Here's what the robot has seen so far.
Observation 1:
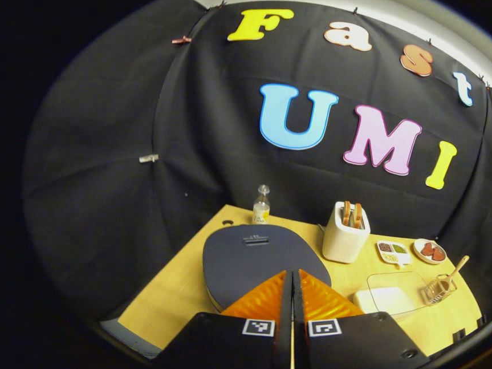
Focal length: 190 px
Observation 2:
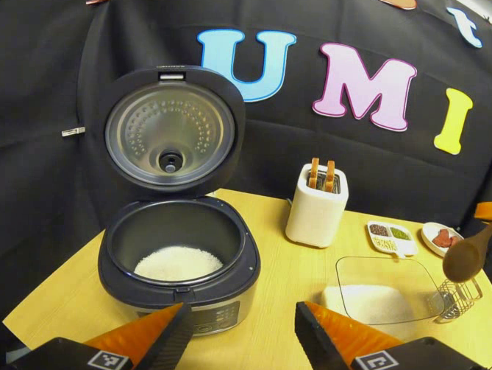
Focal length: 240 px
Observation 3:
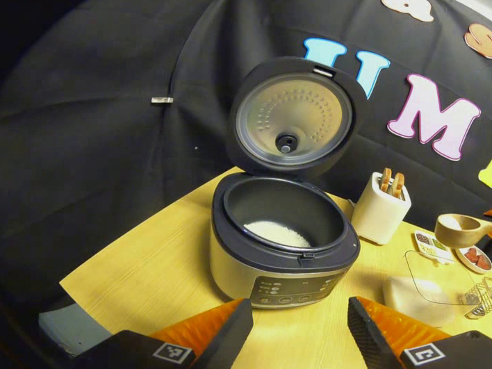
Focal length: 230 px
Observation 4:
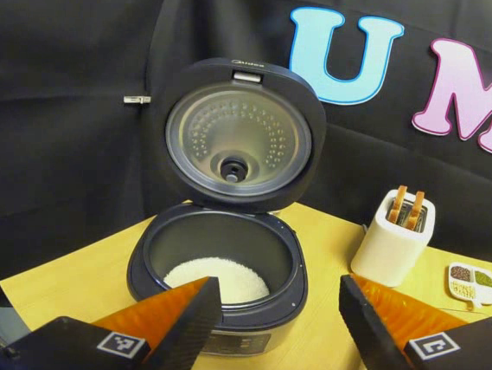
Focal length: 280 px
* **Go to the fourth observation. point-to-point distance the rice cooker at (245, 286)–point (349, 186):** 47.9 cm
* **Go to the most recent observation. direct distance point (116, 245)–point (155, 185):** 53.7 cm
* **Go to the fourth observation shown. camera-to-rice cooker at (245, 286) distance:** 42.4 cm
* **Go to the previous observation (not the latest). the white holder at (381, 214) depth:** 49.1 cm
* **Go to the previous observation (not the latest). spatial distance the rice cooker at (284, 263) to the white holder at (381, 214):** 39.1 cm
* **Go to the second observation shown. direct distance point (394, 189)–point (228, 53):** 77.9 cm
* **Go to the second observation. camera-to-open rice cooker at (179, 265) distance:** 38.5 cm
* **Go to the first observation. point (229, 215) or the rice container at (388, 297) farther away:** point (229, 215)
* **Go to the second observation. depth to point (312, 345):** 9.3 cm
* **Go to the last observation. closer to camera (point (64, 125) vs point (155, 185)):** point (64, 125)
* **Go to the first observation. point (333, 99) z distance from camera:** 59.8 cm
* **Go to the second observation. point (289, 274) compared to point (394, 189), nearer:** point (289, 274)
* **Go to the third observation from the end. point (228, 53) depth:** 65.5 cm
